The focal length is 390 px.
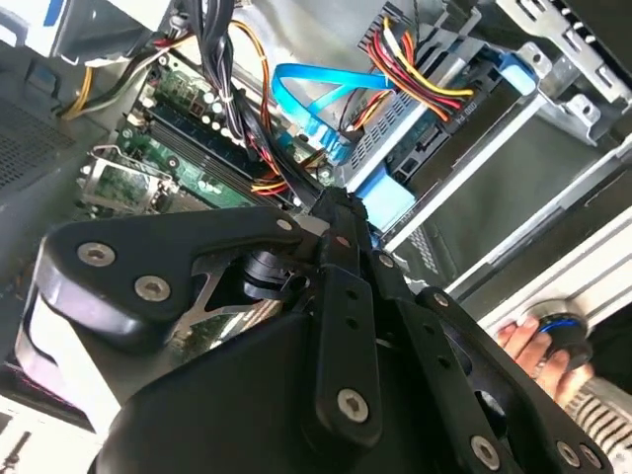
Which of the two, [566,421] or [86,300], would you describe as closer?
[86,300]

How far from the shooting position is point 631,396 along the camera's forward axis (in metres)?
0.638

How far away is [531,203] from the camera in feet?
0.761

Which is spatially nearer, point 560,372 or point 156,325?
point 156,325

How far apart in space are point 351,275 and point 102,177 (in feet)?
1.081

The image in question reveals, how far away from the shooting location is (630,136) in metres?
0.173

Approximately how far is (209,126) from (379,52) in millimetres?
185

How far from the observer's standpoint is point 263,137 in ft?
0.888

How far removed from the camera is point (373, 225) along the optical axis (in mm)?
214

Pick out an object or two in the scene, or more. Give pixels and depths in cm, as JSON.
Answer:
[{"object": "disk", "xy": [439, 133], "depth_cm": 19.0}]

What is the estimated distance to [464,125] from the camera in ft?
0.615

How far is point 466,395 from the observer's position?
77 millimetres

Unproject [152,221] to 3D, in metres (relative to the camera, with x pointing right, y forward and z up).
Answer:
(-0.036, 0.086, 0.003)

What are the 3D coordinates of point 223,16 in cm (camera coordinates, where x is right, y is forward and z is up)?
(-4.5, 19.5, 11.0)

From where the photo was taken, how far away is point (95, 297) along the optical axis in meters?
0.064

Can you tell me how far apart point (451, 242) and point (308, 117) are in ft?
0.538

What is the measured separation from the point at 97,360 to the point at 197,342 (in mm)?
356

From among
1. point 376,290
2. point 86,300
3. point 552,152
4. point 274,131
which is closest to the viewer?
point 86,300
